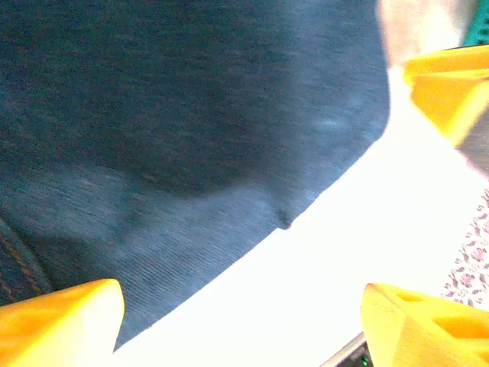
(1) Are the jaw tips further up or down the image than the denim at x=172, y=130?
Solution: down
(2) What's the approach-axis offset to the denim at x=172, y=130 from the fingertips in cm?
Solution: 5
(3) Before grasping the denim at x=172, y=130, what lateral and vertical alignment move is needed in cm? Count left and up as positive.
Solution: [3, 4]
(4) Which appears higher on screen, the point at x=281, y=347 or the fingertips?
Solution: the fingertips
